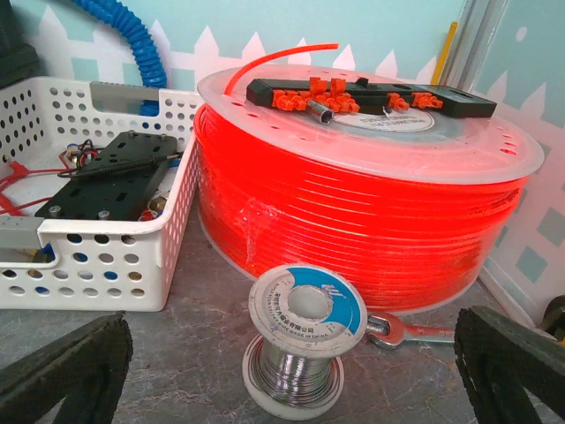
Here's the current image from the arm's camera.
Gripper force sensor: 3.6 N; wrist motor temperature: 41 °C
distance camera the red filament reel at (x=362, y=203)
Report lengths in cm. Return JSON. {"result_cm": 21.0}
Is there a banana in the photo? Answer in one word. No
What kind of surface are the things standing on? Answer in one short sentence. They are standing on a dark grey surface with a mottled, stone-like look.
My camera shows the solder spool at (x=305, y=341); should I move up or down in this frame to point straight at it? Return JSON. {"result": "down"}
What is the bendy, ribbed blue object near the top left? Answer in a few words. A corrugated blue hose
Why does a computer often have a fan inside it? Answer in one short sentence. The fan moves air over hot parts to keep them from overheating.
How far sideways must you move the gripper to be aligned with the red filament reel at (x=362, y=203)? Report lengths in cm. Return JSON. Use signs: + is right. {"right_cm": 4.7}
So is the white basket at (x=98, y=247) left of the fingers, or right of them? Return JSON. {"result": "left"}
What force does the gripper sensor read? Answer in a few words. 3.6 N
